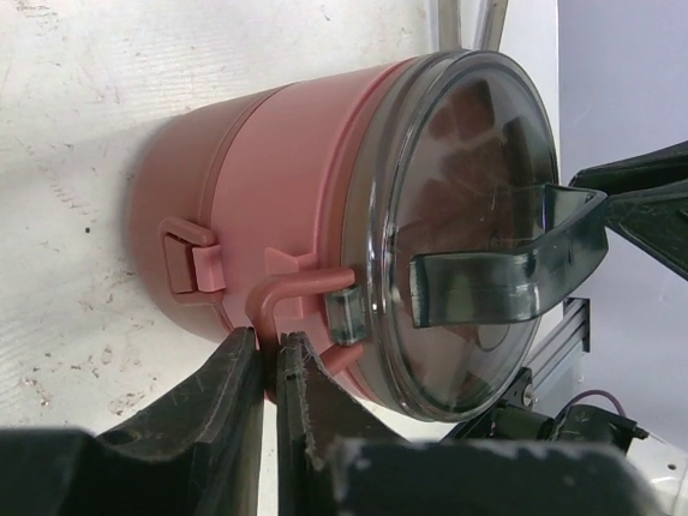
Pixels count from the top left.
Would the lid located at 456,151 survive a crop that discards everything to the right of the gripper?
no
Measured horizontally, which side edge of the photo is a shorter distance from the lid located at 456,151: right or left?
right
